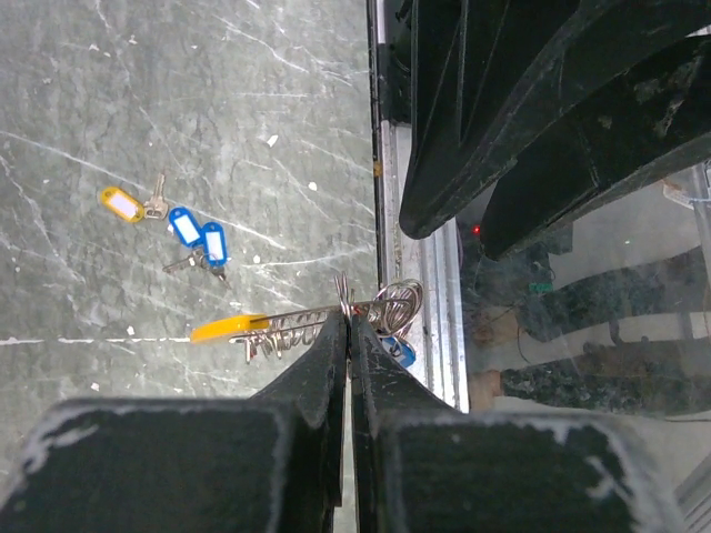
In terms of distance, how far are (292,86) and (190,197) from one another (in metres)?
0.185

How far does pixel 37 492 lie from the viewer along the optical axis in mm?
31

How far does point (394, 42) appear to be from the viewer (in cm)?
54.8

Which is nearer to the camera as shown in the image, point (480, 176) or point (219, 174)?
point (480, 176)

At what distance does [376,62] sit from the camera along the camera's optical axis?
0.561m

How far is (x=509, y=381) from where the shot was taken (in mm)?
501

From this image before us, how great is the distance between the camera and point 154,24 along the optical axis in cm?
50.3

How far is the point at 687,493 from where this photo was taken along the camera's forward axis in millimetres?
520

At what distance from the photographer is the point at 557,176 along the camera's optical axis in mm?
140

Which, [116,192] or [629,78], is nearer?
[629,78]

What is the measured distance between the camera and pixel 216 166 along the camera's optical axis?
0.481 m

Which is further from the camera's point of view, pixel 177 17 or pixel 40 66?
pixel 177 17

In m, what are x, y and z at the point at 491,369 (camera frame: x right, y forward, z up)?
(0.158, 0.500, -0.115)

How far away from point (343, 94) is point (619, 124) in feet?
1.494

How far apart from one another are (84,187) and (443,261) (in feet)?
1.305

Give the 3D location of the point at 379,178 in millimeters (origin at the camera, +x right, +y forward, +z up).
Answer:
(30, 530, 111)

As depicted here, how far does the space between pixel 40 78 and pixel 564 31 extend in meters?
0.557
